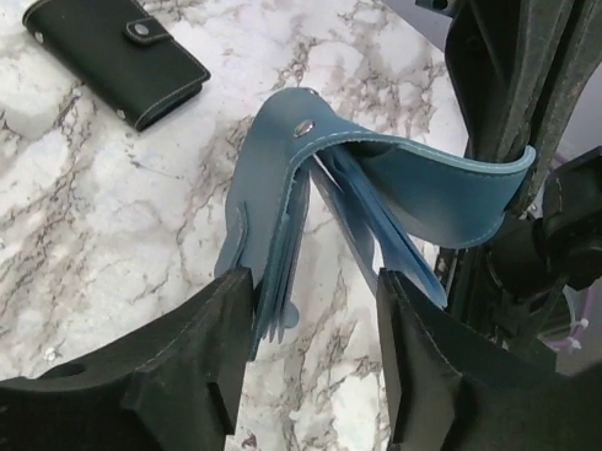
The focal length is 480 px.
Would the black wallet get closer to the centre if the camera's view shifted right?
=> no
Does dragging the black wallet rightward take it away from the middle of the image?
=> no
